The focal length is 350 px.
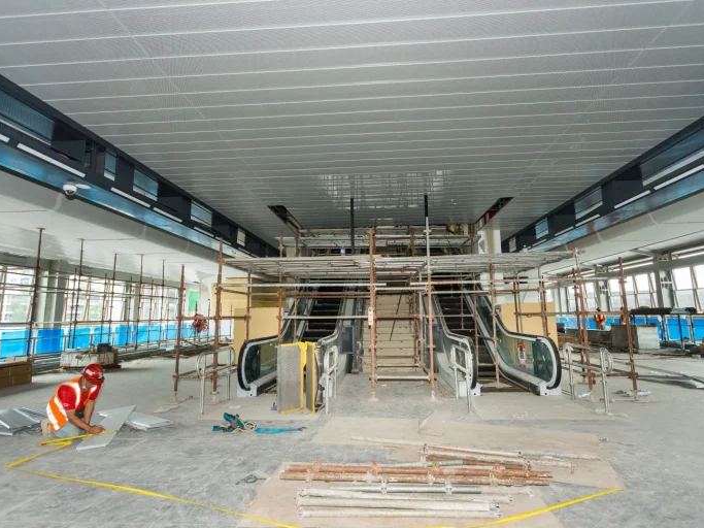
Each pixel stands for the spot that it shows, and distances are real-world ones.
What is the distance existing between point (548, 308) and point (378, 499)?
35.2ft

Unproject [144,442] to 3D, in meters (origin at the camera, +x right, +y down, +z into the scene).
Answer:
(-2.67, 2.31, 4.57)

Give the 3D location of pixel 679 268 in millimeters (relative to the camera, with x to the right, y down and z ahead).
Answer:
(17823, 249, 18542)

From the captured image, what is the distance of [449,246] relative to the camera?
14315 millimetres

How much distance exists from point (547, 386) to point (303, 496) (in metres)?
6.03

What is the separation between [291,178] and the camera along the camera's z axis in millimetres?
7477

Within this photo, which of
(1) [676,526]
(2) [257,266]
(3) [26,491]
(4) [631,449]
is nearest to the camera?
(1) [676,526]

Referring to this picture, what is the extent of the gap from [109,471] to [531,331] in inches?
423

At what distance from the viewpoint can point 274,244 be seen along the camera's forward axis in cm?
1480

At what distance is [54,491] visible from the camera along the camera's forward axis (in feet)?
10.8

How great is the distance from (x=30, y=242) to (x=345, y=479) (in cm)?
1423

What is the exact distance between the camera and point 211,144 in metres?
6.02

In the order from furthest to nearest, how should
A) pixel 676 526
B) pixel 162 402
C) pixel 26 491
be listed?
pixel 162 402 > pixel 26 491 > pixel 676 526

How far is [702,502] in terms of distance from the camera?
9.43 ft

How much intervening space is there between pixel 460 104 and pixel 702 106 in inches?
137

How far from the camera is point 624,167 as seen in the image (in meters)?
6.91

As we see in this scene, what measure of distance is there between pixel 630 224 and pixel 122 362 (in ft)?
57.6

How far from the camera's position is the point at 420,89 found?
4546mm

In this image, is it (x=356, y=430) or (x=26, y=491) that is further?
(x=356, y=430)

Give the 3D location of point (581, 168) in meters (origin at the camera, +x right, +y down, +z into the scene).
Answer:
(4.67, -1.93, 6.97)

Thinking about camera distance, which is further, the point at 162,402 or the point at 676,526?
the point at 162,402

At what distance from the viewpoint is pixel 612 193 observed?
290 inches
